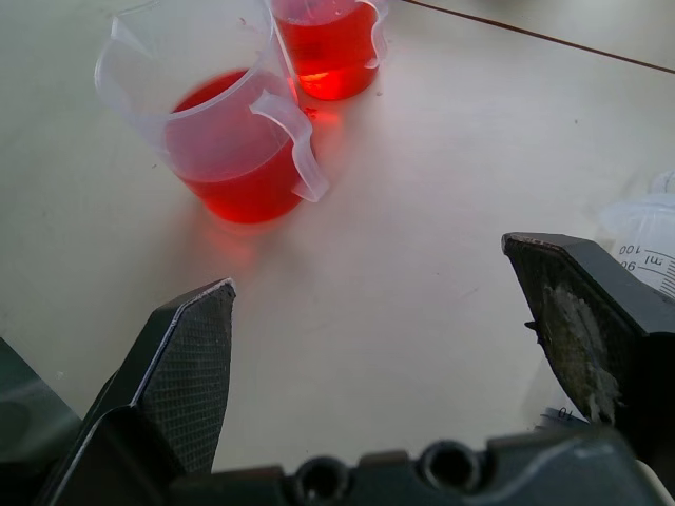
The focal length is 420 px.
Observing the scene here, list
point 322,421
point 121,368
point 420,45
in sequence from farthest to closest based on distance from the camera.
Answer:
point 420,45
point 322,421
point 121,368

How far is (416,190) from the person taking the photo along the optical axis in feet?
0.82

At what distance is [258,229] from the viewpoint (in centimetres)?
25.6

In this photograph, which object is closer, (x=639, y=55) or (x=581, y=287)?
(x=581, y=287)

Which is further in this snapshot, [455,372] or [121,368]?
[455,372]

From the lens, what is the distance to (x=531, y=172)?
24.2 centimetres

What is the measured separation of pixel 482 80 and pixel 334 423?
233 millimetres

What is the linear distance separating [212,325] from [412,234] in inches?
6.67

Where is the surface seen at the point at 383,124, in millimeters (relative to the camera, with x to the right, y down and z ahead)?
(34, -83, 272)

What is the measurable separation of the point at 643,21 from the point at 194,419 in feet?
1.20

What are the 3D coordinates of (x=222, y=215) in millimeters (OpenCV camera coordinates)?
(-67, -22, 258)

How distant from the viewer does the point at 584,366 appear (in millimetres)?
71

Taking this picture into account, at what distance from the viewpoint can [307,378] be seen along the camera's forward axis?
0.21 metres

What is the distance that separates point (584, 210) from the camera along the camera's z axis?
226mm

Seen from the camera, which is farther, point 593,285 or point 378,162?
point 378,162

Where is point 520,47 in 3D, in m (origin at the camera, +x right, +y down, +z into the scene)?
(0.130, -0.140, 0.283)

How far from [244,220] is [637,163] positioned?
23.1cm

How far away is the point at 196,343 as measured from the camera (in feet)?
0.26

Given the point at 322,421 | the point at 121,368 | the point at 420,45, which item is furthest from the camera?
the point at 420,45

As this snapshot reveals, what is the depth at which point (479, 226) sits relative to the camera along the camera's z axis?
9.21 inches

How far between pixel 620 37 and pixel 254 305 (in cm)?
29.7

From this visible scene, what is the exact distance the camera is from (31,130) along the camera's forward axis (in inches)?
12.85

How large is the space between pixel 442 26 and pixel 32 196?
0.32 metres
